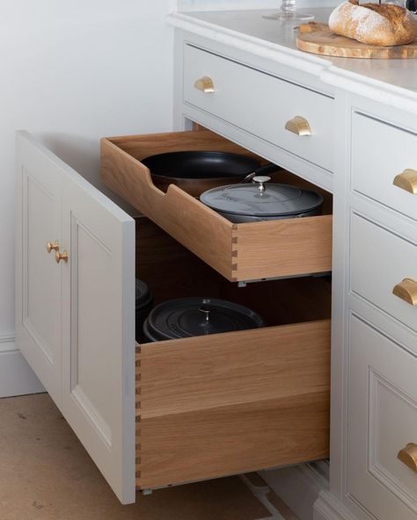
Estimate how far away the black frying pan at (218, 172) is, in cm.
382.8
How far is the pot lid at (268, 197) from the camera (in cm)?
334.0
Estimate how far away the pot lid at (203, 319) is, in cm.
355.8
